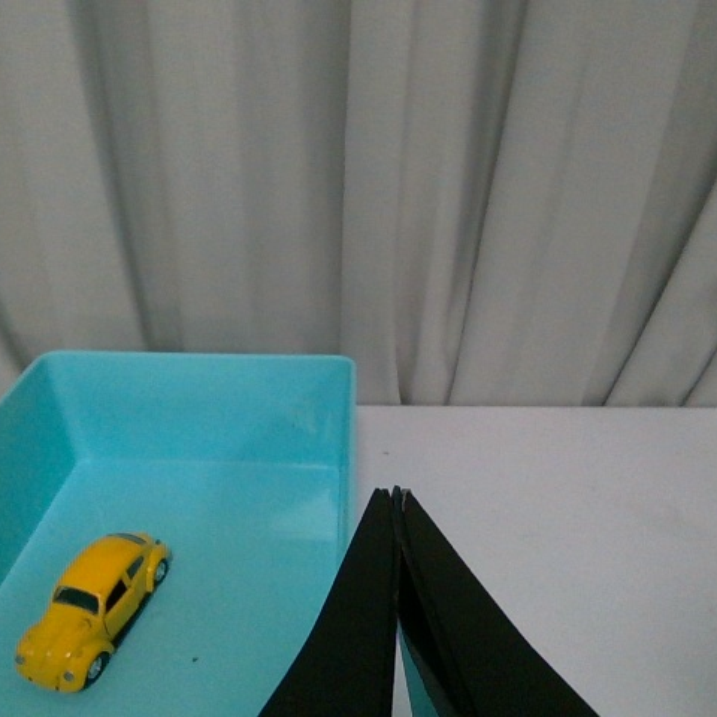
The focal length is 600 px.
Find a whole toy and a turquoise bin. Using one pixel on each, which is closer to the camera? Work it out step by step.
Whole toy: at (63, 653), depth ≈ 31.2 cm
Turquoise bin: at (215, 454), depth ≈ 49.0 cm
Comparison: 31.2 < 49.0
Closer to the camera: whole toy
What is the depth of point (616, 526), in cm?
44.7
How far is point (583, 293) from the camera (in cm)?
49.6
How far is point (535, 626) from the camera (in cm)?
37.4
